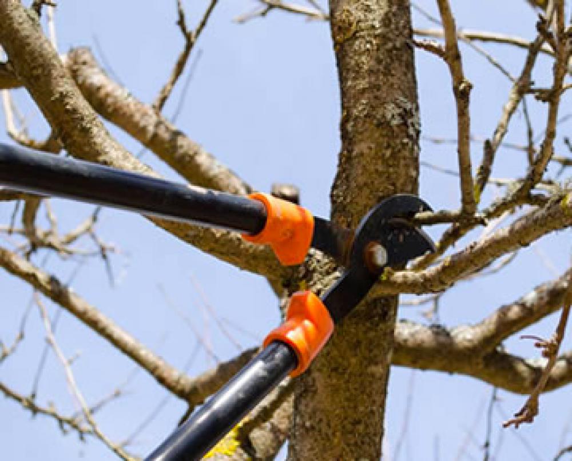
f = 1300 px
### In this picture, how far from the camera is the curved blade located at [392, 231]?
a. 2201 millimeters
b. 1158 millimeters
b

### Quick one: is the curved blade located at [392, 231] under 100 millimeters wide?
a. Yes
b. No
a

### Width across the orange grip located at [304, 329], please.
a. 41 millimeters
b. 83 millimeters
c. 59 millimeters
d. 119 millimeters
a

